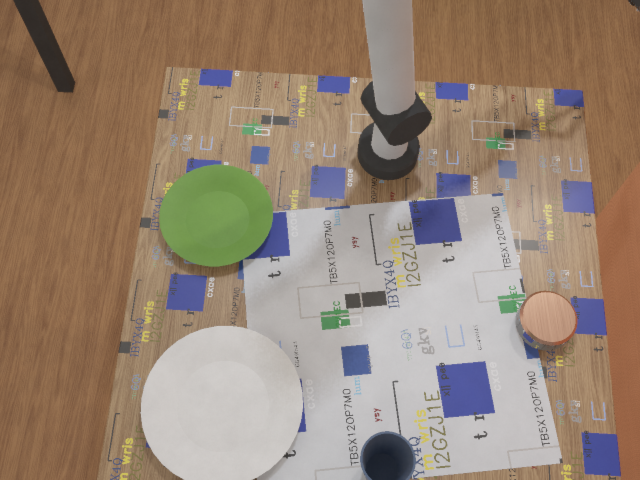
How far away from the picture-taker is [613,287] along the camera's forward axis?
169.2 centimetres

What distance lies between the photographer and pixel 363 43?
253.1 cm

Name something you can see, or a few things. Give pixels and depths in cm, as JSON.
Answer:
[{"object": "plate", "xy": [216, 215], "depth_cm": 124.6}]

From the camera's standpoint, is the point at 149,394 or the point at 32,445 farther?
the point at 32,445

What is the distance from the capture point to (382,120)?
1.151 metres

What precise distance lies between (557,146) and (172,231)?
652mm

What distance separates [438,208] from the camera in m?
1.262

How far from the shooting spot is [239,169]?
1.260 m

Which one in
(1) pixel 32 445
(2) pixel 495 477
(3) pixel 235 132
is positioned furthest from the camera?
(1) pixel 32 445

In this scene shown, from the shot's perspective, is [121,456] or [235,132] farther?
[235,132]

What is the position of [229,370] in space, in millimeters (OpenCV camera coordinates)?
(-132, 190, 1142)

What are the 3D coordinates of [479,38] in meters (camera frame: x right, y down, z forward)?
(0.519, -0.655, 2.547)

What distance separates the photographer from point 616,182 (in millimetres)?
2333

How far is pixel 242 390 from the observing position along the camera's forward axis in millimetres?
1130

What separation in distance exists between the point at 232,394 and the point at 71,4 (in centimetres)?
189.0

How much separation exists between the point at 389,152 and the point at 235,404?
1.493 ft

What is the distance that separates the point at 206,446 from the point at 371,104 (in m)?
0.548

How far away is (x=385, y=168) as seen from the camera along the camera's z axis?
4.108 ft
